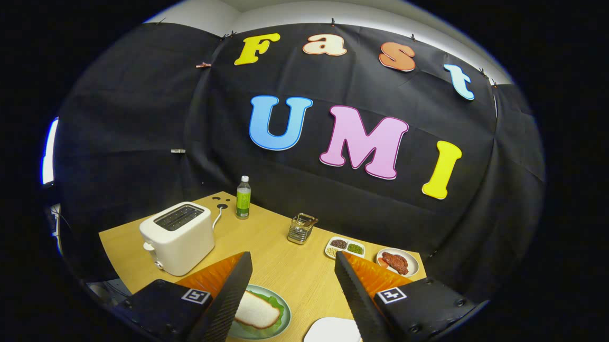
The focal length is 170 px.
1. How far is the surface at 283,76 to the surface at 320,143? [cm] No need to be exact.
Around 46 centimeters.
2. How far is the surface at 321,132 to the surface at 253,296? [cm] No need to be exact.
Around 73 centimeters.
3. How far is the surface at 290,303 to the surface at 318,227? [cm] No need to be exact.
Around 52 centimeters.
